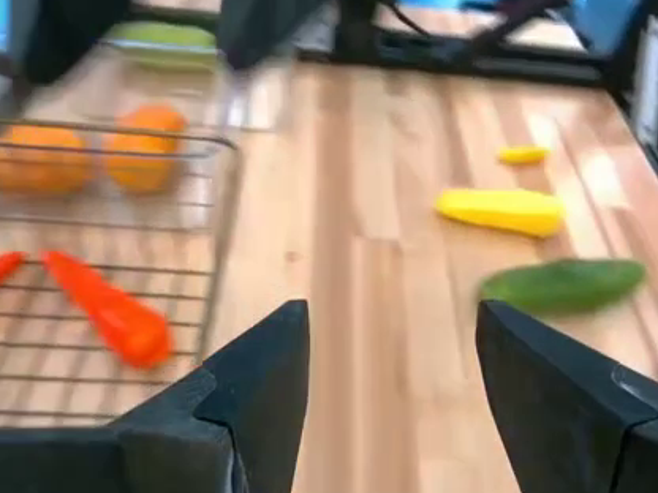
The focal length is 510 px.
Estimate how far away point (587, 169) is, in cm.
59.6
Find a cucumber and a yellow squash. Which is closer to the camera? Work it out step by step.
Cucumber: pixel (565, 286), depth: about 43.6 cm
Yellow squash: pixel (522, 210), depth: about 49.3 cm
Comparison: 43.6 < 49.3
Closer to the camera: cucumber
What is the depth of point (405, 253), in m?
0.484
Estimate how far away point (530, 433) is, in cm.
8.2
